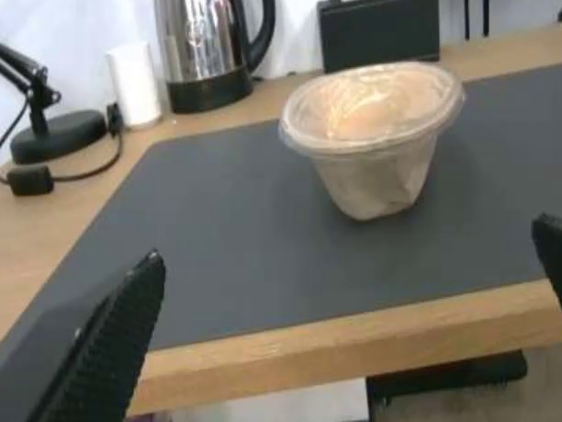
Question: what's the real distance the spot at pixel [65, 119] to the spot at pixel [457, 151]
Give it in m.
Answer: Around 0.633 m

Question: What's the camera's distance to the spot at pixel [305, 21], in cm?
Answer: Around 84.8 cm

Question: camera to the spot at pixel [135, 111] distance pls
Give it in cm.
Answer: Around 72.9 cm

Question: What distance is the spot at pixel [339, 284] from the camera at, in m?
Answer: Around 0.302 m

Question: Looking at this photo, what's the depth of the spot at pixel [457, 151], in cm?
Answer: Around 42.7 cm

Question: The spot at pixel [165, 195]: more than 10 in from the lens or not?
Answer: Yes

